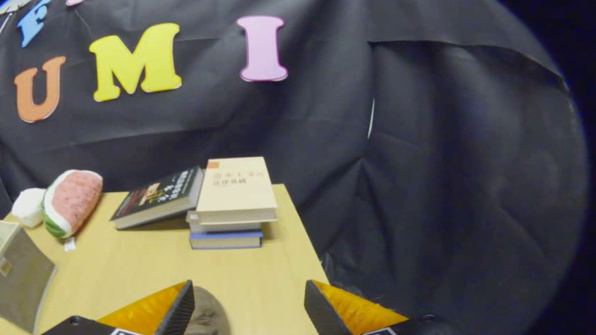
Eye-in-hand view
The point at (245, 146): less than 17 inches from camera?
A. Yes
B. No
B
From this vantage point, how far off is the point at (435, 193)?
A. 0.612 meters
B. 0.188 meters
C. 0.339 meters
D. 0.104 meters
A
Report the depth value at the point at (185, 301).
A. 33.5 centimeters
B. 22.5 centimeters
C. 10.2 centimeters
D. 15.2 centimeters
C
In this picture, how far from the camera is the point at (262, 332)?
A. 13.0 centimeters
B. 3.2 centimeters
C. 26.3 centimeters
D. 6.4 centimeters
C
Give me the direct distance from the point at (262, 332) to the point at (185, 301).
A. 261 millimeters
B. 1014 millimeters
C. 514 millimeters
A
